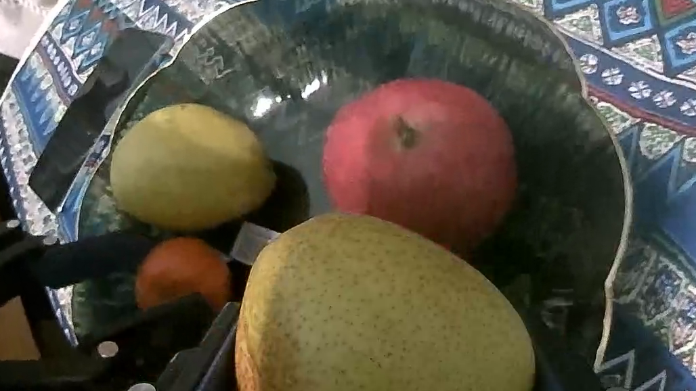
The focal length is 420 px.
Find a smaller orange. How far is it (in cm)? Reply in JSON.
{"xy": [179, 266], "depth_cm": 16.3}
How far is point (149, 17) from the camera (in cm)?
28.8
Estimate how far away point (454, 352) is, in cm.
8.0
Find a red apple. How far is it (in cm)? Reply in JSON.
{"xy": [420, 153], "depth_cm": 12.8}
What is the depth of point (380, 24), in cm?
20.6
